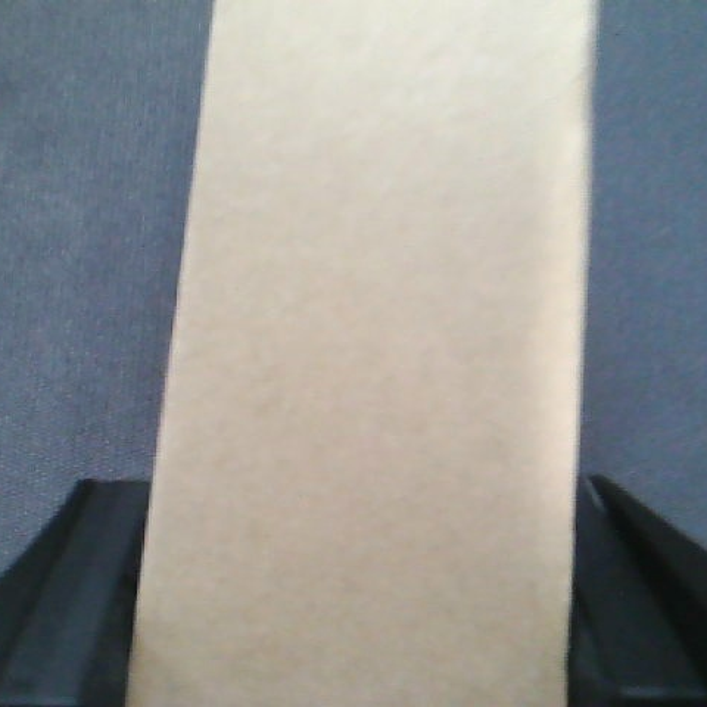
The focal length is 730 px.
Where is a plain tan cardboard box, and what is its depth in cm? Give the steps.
Location: (360, 538)
Endpoints: (175, 344), (578, 364)
Span in pixels = sqrt((578 - 175)^2 + (364 - 344)^2) = 403 px
True span: about 4.6 cm
Depth = focal length * true span / span in pixels = 730 * 4.6 / 403 = 8.3 cm
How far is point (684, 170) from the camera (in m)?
0.259
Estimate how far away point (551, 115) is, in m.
0.086
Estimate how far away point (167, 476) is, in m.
0.083
